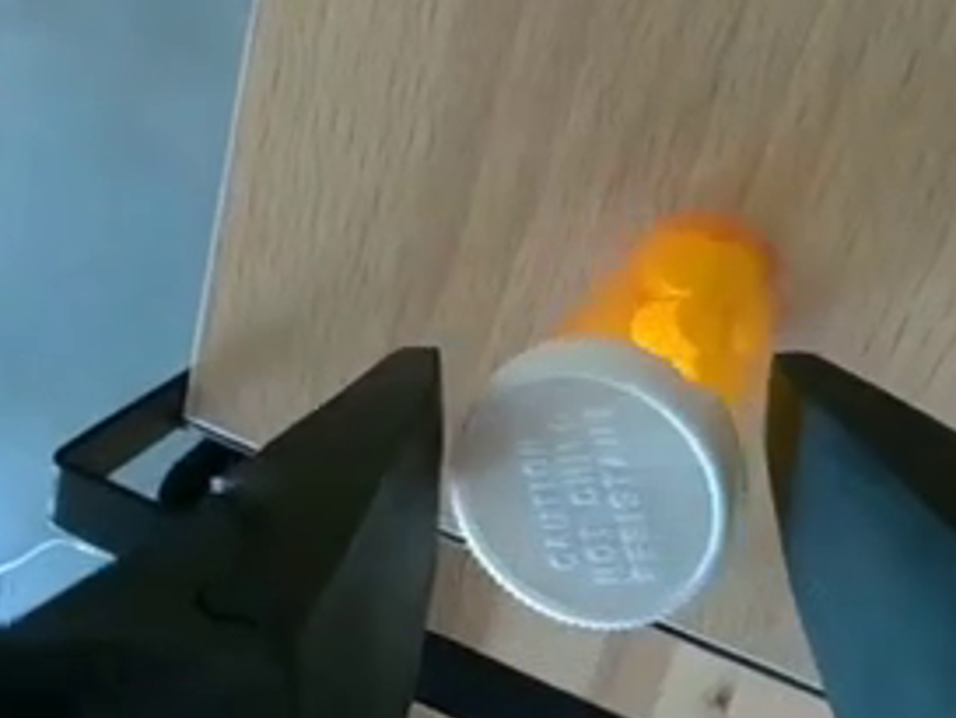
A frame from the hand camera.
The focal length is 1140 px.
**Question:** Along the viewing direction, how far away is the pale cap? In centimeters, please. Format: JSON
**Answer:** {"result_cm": 10}

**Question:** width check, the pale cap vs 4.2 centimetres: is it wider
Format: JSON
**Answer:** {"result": false}

